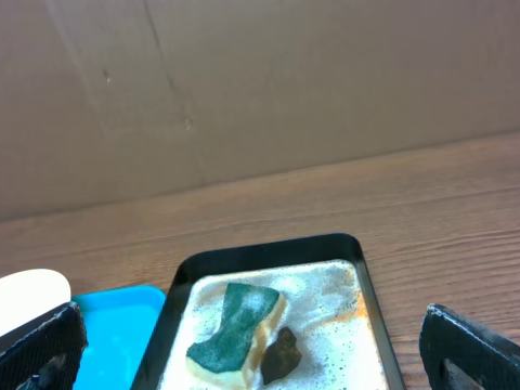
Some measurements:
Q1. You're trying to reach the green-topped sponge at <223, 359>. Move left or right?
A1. left

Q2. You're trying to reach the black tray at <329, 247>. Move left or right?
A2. right

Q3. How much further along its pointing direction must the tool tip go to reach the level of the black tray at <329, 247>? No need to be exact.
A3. ~24 centimeters

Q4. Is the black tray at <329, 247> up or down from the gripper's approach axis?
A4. down

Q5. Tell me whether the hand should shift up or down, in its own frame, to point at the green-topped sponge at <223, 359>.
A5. down

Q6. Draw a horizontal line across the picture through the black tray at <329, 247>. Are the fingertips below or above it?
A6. below

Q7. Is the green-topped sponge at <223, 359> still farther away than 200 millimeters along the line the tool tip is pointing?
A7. nope

